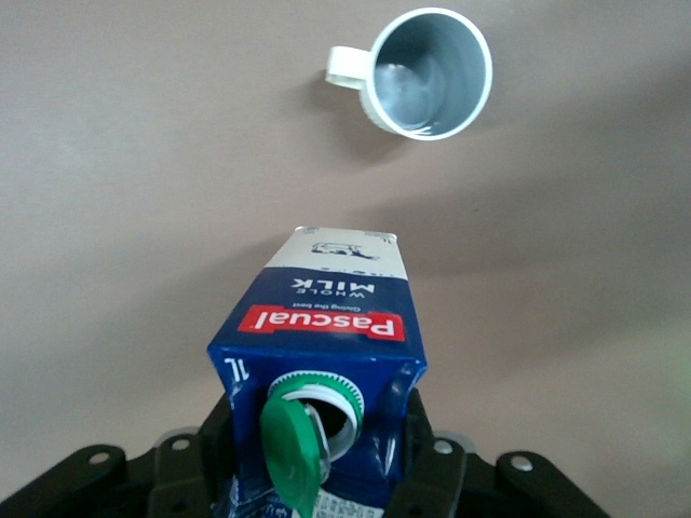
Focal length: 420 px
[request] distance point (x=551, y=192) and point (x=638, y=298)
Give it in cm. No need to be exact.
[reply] 16cm
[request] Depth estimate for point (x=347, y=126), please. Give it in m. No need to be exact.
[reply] 0.37m
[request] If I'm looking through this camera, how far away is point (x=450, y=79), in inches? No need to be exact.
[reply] 13in
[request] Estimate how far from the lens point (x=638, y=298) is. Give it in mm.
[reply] 447mm
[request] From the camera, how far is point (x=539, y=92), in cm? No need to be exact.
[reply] 37cm
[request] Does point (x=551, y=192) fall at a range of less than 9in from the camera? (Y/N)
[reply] N
